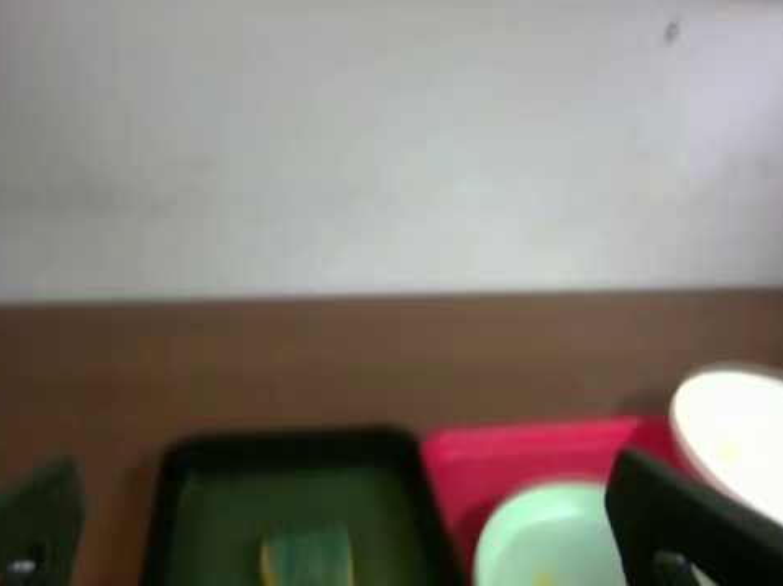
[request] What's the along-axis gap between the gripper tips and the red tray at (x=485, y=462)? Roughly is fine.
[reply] 0.26 m
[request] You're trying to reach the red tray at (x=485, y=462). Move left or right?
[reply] right
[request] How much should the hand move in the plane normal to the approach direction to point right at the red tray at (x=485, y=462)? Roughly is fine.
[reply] right: 0.11 m; down: 0.25 m
